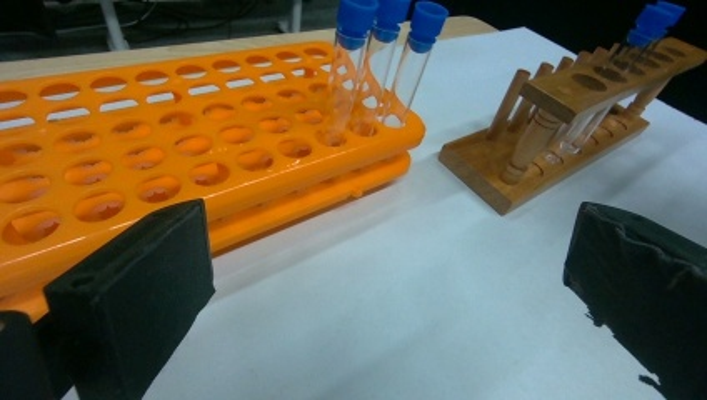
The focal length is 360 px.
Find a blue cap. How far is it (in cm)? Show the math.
Pixel: (426, 15)
Opposite edges: (411, 22), (439, 32)
Apparent size = √((439 - 411)² + (32 - 22)²) = 30 px
Actual size ≈ 1.4 cm
Distance = focal length × actual size / apparent size = 360 × 1.4 / 30 = 16.8 cm
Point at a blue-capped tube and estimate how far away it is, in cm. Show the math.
Pixel: (347, 62)
Opposite edges: (331, 67), (358, 74)
Apparent size = √((358 - 331)² + (74 - 67)²) = 28 px
Actual size ≈ 1.3 cm
Distance = focal length × actual size / apparent size = 360 × 1.3 / 28 = 16.7 cm
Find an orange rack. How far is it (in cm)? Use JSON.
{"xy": [130, 139], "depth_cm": 17.6}
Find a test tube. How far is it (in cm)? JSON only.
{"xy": [421, 37], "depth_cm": 17.6}
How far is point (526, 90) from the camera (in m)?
0.210
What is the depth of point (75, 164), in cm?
16.0
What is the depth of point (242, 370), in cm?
15.8
